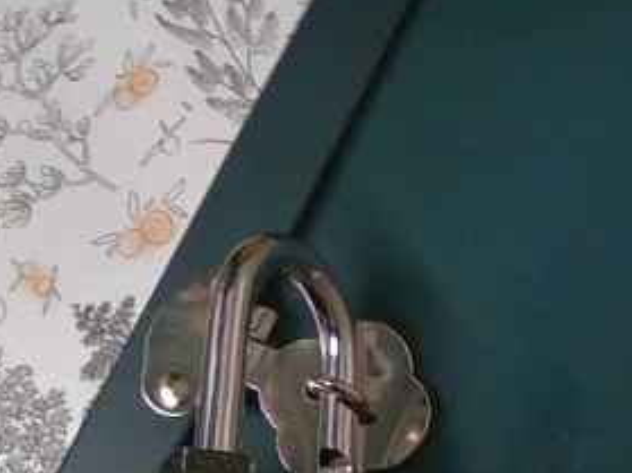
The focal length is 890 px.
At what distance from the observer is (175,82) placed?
0.308 metres

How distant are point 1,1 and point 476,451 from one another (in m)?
0.303

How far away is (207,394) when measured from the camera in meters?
0.092

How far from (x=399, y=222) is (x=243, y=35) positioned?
0.201 metres

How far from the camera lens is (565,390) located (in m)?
0.111

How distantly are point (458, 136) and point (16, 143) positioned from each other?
0.229 meters

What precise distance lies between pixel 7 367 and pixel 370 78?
191 millimetres

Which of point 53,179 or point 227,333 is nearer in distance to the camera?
point 227,333

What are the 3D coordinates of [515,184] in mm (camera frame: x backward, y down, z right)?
(-122, -6, 25)

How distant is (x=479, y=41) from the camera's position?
5.17 inches

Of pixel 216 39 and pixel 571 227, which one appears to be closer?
pixel 571 227

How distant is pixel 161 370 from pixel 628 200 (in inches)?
2.44

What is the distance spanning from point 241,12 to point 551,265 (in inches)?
8.66

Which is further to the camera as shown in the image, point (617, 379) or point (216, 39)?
point (216, 39)

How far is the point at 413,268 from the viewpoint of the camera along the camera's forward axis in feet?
0.396

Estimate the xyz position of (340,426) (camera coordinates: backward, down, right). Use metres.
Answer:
(-0.109, 0.024, 0.003)

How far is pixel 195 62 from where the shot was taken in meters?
0.309

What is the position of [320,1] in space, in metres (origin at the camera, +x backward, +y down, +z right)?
(-0.140, -0.035, 0.000)

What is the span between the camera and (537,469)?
108mm

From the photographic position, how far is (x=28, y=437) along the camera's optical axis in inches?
10.40

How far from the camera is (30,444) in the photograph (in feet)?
0.863

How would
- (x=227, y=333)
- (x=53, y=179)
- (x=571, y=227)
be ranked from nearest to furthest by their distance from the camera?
(x=227, y=333) → (x=571, y=227) → (x=53, y=179)

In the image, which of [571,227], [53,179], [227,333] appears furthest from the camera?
[53,179]
